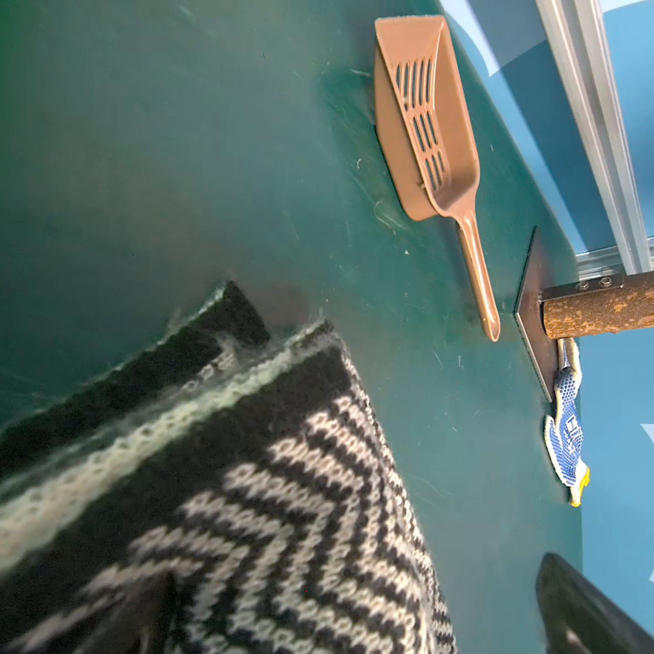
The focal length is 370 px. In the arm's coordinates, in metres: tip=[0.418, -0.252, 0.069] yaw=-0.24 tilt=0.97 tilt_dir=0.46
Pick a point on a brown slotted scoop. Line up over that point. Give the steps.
Brown slotted scoop: pixel (427, 187)
Where the gripper would land: (240, 501)
Gap right in the picture ≈ 0.096 m
Gap up in the picture ≈ 0.140 m
Picture right, in the arm's axes = (cos(yaw), sin(yaw)) = (cos(-0.24), sin(-0.24)) = (0.971, -0.238)
Picture up, in the arm's axes = (-sin(yaw), cos(yaw)) = (0.238, 0.971)
Move = gap right × picture right + gap up × picture up = 0.096 × (0.971, -0.238) + 0.140 × (0.238, 0.971) = (0.127, 0.113) m
New position = tip + move = (0.418, -0.252) + (0.127, 0.113) = (0.545, -0.139) m
Length of the move = √(0.127² + 0.113²) = 0.170 m
Lined up already (within 0.02 m)? 0.170 ≥ 0.02, so no
